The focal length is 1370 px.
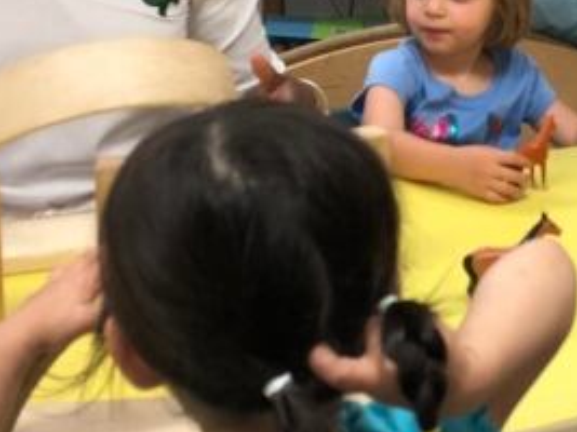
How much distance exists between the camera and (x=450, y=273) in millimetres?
1422

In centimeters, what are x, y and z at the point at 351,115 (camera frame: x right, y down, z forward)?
(9, -15, 206)

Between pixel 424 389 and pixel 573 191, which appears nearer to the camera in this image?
pixel 424 389

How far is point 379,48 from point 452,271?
1.28 meters

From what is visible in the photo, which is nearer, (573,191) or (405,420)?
(405,420)

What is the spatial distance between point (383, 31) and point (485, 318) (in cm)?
183

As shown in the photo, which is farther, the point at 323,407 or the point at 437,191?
the point at 437,191

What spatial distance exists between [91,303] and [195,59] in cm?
43

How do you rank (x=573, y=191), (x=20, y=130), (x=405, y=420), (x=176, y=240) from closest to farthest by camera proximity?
(x=176, y=240)
(x=405, y=420)
(x=20, y=130)
(x=573, y=191)

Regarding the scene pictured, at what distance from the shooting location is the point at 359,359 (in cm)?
79

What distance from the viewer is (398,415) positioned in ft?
3.12

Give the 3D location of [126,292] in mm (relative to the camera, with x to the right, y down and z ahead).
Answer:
(-93, 44, 831)

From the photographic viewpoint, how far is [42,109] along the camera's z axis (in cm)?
127

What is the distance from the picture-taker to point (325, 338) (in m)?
0.80

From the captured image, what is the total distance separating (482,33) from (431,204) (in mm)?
419

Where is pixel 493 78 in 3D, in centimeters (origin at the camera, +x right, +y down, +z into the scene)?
(30, -20, 202)

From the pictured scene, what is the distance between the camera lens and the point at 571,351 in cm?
121

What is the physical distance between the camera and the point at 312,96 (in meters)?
1.66

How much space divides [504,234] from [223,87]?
40 centimetres

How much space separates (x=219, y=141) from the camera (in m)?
0.81

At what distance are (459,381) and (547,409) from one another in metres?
0.25

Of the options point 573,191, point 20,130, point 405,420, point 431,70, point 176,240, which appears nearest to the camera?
point 176,240

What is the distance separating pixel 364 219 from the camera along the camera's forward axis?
805mm
